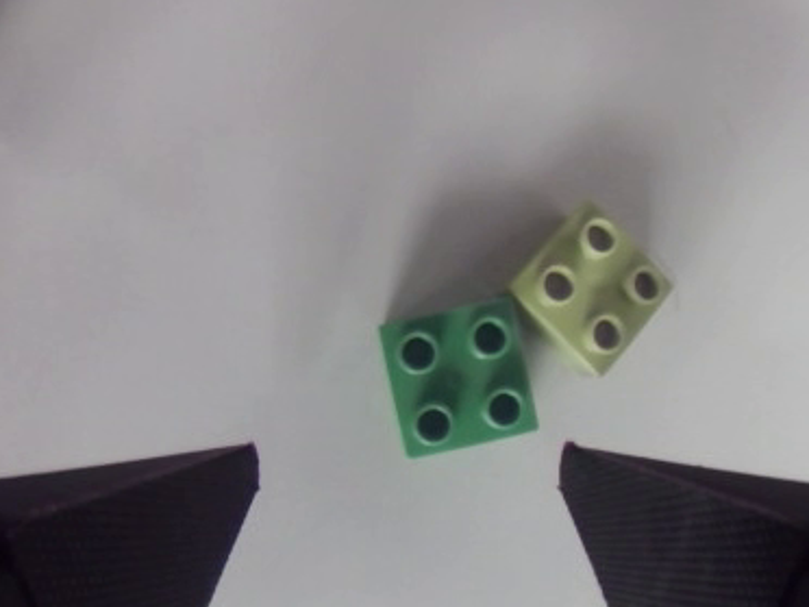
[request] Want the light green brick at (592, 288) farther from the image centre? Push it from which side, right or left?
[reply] left
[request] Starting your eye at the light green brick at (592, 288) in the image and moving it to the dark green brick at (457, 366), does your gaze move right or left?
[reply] left
